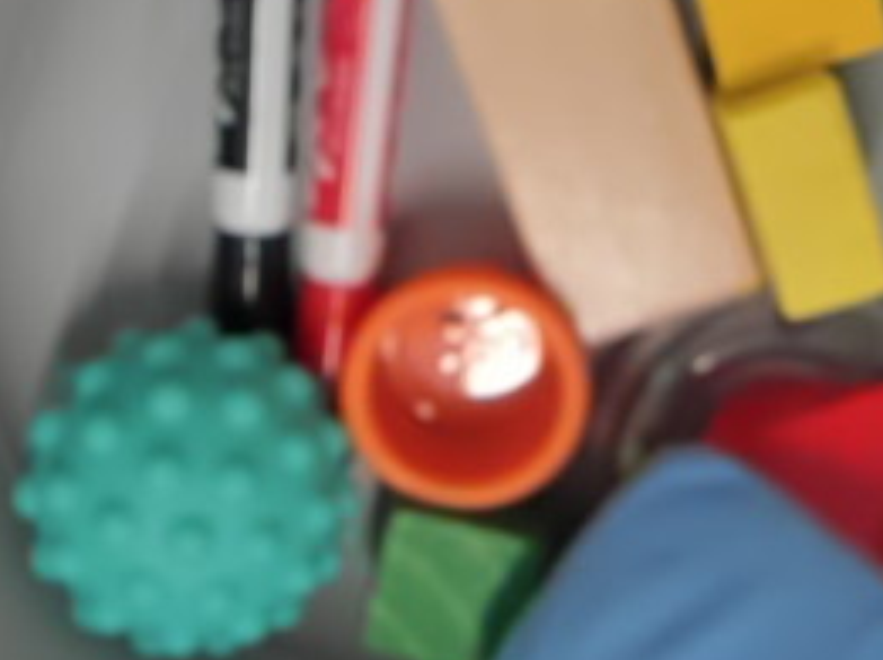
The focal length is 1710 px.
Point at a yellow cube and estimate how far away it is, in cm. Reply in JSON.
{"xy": [789, 137], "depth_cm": 32.4}
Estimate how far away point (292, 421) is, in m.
0.340
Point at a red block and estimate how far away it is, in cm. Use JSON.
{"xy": [837, 448], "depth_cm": 35.0}
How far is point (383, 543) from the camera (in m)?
0.393
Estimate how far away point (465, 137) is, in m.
0.367
